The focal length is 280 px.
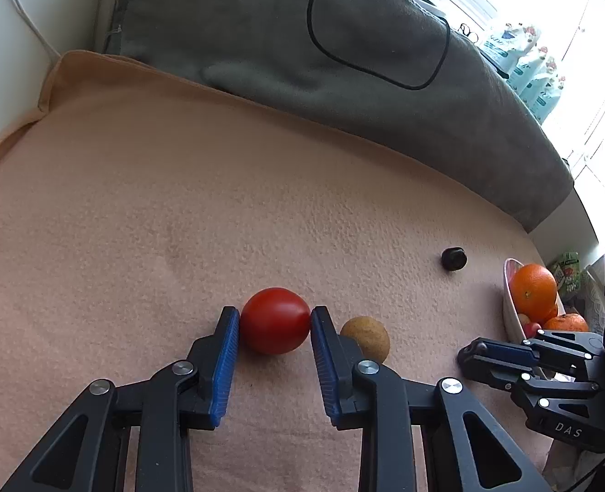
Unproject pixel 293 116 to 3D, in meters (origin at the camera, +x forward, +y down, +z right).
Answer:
(0.278, -0.137, -0.007)

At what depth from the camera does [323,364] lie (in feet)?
0.286

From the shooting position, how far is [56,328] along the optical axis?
0.271 feet

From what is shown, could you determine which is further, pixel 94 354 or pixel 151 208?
pixel 151 208

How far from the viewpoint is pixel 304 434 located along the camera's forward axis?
0.347ft

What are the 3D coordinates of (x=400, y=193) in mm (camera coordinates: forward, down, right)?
(289, -56, 107)

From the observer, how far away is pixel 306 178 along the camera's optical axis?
227 mm

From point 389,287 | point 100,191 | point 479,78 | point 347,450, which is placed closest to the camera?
point 347,450

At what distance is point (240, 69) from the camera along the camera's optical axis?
238mm

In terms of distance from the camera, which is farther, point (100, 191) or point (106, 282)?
point (100, 191)

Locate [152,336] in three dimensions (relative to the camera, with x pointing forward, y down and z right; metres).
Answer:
(0.105, 0.040, -0.064)

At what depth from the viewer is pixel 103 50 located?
175mm

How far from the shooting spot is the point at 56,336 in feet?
0.265

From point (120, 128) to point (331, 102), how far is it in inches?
7.93

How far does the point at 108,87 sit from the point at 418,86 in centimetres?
29.6

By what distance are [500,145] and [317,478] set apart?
1.447 ft

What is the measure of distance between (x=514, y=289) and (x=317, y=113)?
0.282 m

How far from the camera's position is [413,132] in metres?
0.290

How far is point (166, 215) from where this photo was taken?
14.7 centimetres

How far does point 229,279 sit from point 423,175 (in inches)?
11.77

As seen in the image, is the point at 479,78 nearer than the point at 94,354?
No

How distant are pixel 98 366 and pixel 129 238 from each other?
7.0 centimetres

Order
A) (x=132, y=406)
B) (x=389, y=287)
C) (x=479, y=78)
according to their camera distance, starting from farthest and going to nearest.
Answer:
1. (x=479, y=78)
2. (x=389, y=287)
3. (x=132, y=406)
